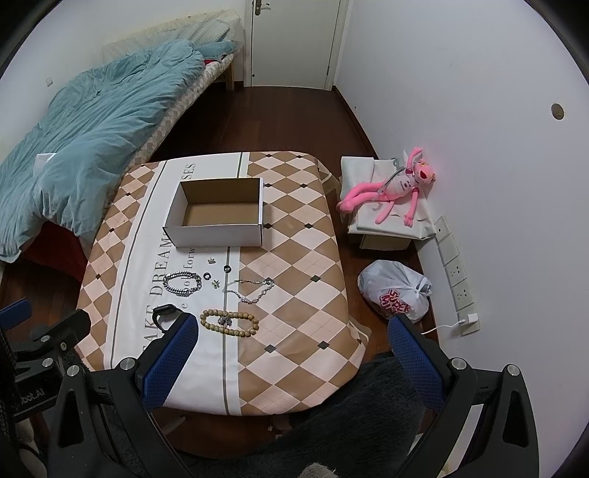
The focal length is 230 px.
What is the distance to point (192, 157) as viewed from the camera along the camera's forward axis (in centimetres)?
55.5

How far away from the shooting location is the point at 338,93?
1843 mm

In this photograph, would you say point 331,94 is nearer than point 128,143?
No

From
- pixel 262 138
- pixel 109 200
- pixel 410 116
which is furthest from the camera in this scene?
pixel 262 138

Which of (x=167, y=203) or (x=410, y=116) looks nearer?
(x=167, y=203)

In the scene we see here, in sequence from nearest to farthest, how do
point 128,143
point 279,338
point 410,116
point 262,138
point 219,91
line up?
point 279,338
point 128,143
point 410,116
point 262,138
point 219,91

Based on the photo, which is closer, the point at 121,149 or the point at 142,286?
the point at 142,286

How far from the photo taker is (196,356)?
0.313 m

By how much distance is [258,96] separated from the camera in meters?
1.740

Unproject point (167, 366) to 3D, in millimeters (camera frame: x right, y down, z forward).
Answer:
(-50, 46, 72)

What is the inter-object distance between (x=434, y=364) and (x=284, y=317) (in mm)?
311

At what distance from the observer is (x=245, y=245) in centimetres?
42.1

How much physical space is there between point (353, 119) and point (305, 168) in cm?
136.6

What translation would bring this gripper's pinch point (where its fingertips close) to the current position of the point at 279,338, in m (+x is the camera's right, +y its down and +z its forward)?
(-0.021, 0.102, 0.210)

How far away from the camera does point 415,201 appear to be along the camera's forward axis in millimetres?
784

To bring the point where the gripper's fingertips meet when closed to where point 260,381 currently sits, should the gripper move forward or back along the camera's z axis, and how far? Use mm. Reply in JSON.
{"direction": "forward", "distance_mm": 174}

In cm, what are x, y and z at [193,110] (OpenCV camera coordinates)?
(-85.8, -121.8, 156.3)

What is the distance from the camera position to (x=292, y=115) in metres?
1.565

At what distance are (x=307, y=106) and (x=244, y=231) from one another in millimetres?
1804

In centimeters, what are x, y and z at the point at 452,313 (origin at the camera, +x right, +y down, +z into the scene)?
(56.8, 22.3, 63.4)

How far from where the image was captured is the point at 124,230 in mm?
417

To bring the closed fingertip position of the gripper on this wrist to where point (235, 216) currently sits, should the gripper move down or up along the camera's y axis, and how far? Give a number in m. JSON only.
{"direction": "up", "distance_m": 0.105}

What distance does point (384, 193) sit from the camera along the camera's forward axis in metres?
0.859

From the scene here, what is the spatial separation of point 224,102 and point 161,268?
1888mm

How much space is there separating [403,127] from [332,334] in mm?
1031

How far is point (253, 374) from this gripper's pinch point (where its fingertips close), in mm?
245

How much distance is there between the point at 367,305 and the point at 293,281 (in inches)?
21.97
